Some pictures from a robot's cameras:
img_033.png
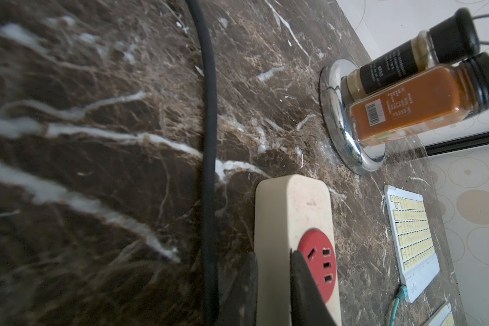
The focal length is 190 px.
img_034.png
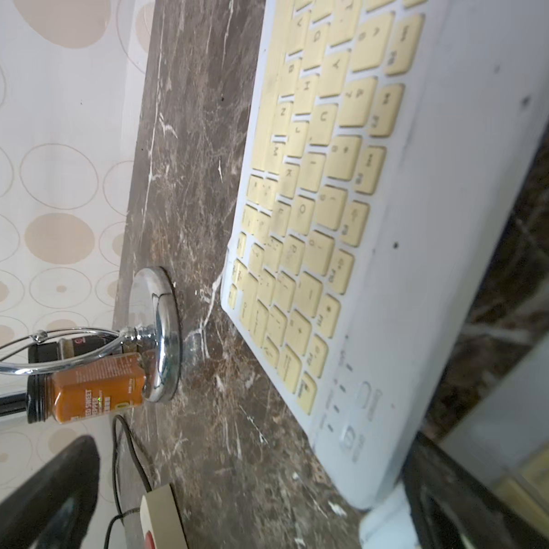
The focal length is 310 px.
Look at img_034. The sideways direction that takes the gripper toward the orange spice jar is left.
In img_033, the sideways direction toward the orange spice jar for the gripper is right.
